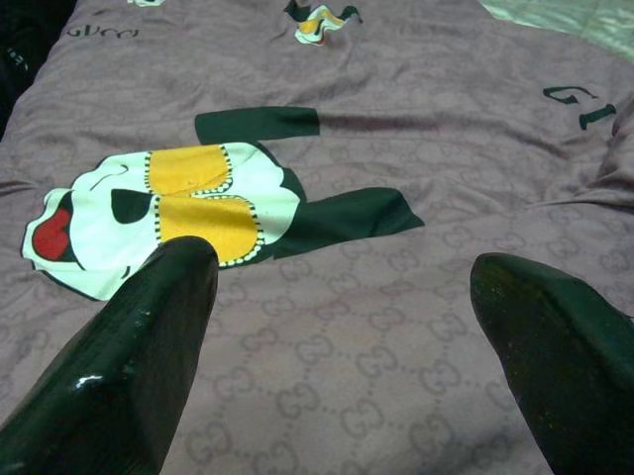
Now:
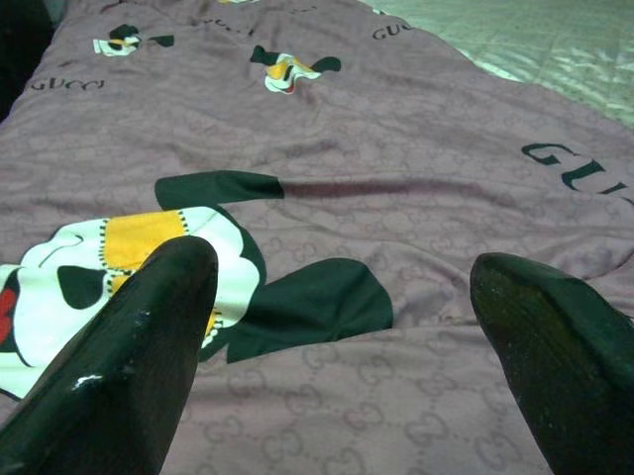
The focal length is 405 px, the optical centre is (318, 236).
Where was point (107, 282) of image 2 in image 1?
[154, 206]
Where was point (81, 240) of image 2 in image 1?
[127, 170]
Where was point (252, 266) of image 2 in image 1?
[291, 193]
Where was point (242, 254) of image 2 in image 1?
[282, 184]
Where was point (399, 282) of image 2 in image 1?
[433, 208]
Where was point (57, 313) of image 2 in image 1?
[109, 228]
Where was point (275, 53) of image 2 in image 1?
[306, 8]
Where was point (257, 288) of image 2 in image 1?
[298, 209]
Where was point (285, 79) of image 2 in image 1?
[316, 33]
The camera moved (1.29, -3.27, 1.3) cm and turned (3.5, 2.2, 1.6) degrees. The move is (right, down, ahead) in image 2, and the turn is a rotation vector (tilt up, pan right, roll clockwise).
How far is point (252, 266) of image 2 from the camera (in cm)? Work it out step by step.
Match in image 1: (291, 193)
Lens distortion: small
Corrected for the turn = (291, 193) rotated by (-3.5, -2.2, -1.6) degrees = (275, 219)
Parallax in y = 219 - 266 = -47 px
Pixels from centre = 219 - 236 = -17 px
Depth = (focal length * move down - pixels from centre * move ahead) / parallax = (405 * (-3.27) - (-17) * 1.3) / (-47) = (-1324.35 - (-22.1)) / (-47) = -1302.25 / (-47) = 27.7 cm
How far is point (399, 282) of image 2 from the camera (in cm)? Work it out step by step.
Match in image 1: (433, 208)
Lens distortion: small
Corrected for the turn = (433, 208) rotated by (-3.5, -2.2, -1.6) degrees = (416, 230)
Parallax in y = 230 - 282 = -52 px
Pixels from centre = 230 - 236 = -6 px
Depth = (focal length * move down - pixels from centre * move ahead) / parallax = (405 * (-3.27) - (-6) * 1.3) / (-52) = (-1324.35 - (-7.8)) / (-52) = -1316.55 / (-52) = 25.3 cm
